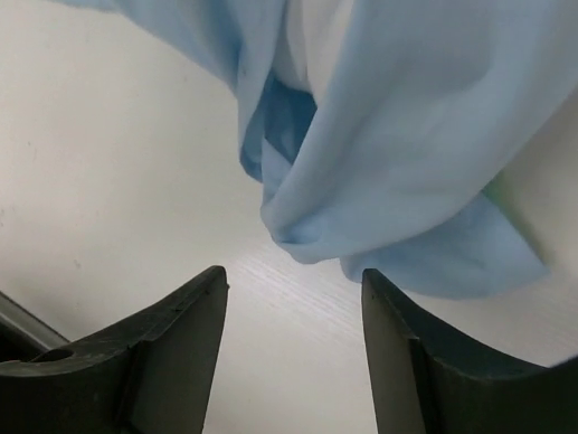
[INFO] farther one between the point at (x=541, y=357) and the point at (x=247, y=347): point at (x=247, y=347)
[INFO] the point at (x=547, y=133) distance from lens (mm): 255
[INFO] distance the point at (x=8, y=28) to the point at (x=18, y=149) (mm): 115
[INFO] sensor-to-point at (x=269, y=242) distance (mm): 344
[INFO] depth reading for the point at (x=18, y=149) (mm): 452
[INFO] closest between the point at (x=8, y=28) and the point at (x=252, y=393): point at (x=252, y=393)
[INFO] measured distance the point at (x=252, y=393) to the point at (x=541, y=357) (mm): 221
